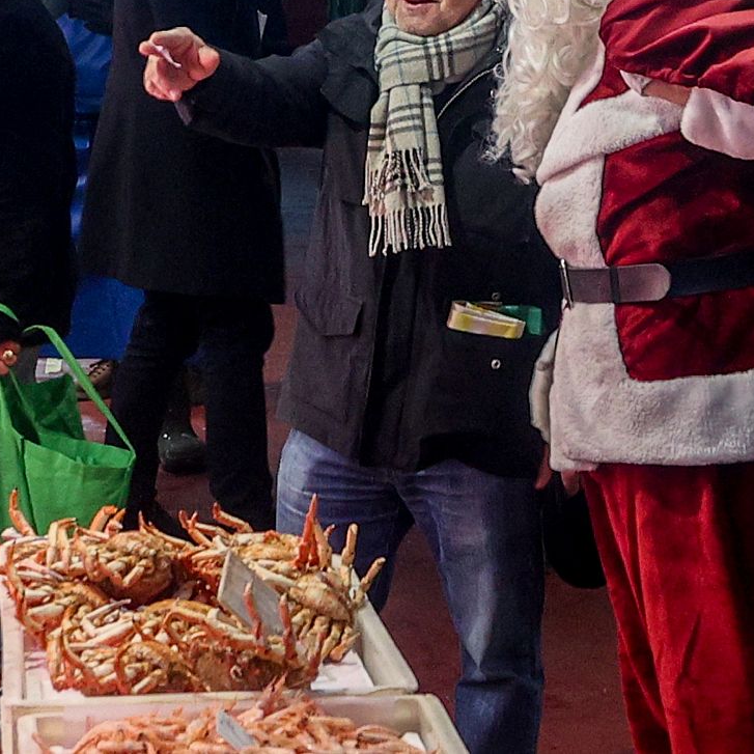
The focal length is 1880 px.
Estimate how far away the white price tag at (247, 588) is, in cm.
218.2
